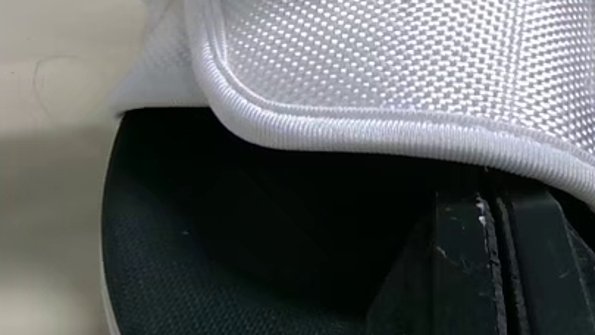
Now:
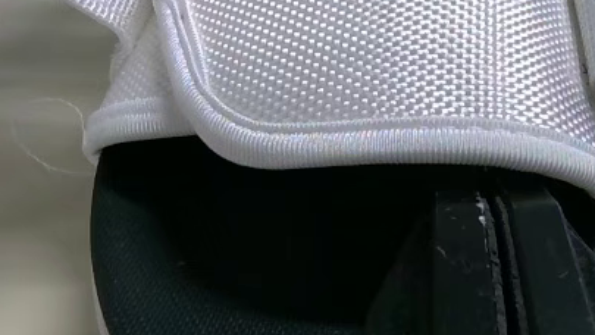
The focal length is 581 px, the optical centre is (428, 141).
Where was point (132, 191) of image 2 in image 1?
moved
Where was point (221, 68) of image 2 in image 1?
moved
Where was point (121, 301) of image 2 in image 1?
moved
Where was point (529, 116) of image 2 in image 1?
moved
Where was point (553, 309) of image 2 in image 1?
on the gripper
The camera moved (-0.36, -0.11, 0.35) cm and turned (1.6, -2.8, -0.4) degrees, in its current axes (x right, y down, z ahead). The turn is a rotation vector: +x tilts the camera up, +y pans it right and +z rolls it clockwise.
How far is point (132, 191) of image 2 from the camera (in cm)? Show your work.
Match in image 1: it moved, so can't triangulate
Depth by eye ≈ 11.2 cm
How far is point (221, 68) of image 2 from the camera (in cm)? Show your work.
Match in image 1: it moved, so can't triangulate
Depth by eye ≈ 9.3 cm
